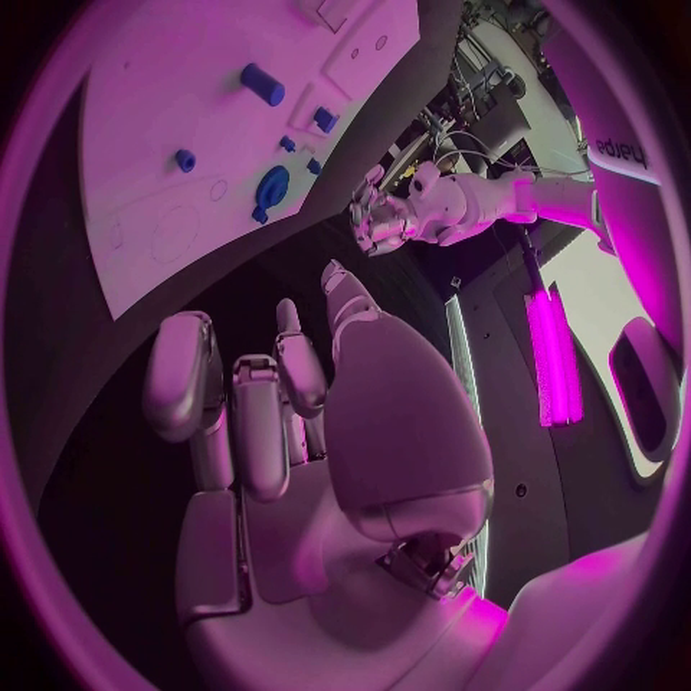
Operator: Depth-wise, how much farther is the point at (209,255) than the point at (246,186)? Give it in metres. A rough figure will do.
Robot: 0.04
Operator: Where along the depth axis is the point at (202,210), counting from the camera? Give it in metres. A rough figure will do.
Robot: 0.17
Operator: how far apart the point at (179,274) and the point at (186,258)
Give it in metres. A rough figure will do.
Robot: 0.03
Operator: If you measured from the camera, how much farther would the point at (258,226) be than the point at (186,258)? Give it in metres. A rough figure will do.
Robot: 0.11
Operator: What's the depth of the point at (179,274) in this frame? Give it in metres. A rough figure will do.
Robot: 0.21
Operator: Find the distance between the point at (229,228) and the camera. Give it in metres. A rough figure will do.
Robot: 0.24
